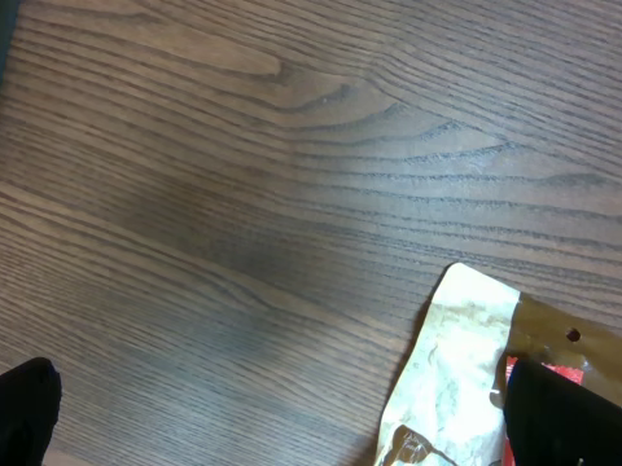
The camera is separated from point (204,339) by 25.8 cm.
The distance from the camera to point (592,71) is 23.4 cm.
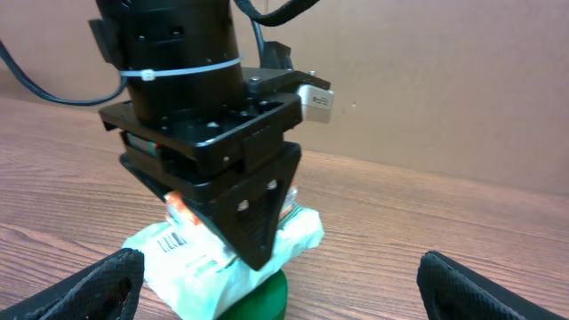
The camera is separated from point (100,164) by 49.4 cm.
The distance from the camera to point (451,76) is 53.3 cm.
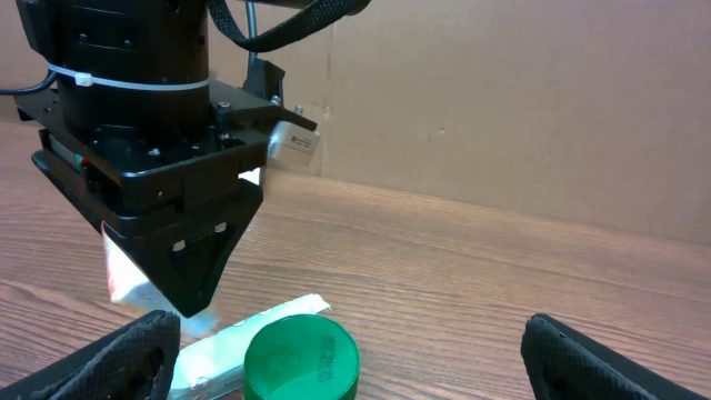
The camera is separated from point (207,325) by 32.1 cm.
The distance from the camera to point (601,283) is 44.8 cm.
